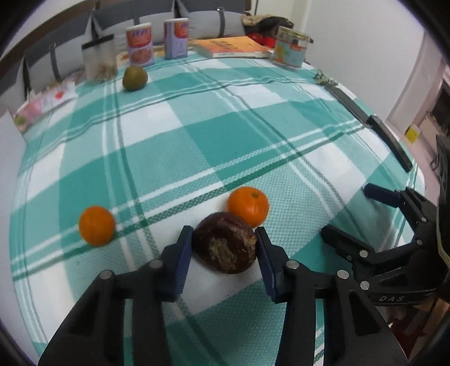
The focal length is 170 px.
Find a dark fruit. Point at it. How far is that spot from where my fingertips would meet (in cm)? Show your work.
Where the fingertips would meet: pixel (222, 231), depth ≈ 13.1 cm
Dark fruit: pixel (226, 246), depth ≈ 10.1 cm
Ahead = object depth - fingertip depth = 10.1 - 13.1 = -3.0 cm
Right of the fingertips ≈ 0.3 cm
Down from the fingertips ≈ 0.2 cm
Distance = sqrt(ahead^2 + right^2 + down^2) = sqrt((-3.0)^2 + 0.3^2 + 0.2^2) = 3.0 cm
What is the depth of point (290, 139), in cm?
20.0
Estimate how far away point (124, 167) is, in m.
0.155
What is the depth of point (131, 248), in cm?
11.5
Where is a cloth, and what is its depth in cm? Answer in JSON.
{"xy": [197, 135], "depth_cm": 18.7}
